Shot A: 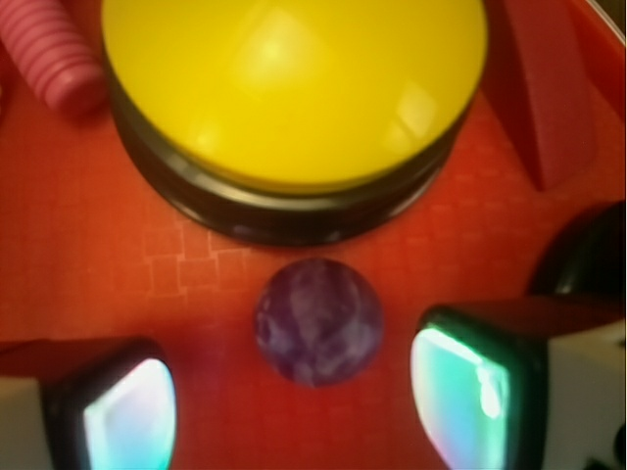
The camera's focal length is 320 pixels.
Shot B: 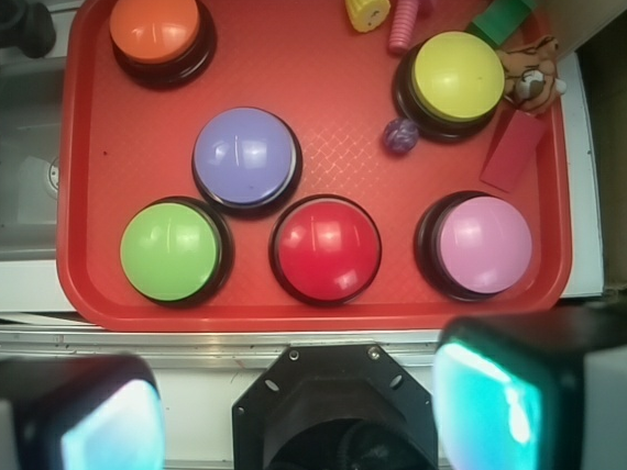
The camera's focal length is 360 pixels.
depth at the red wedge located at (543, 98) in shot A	82 millimeters.
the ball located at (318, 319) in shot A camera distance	58 millimeters.
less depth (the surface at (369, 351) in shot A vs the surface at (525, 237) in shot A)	The surface at (369, 351) in shot A.
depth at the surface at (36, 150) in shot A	81 millimeters.
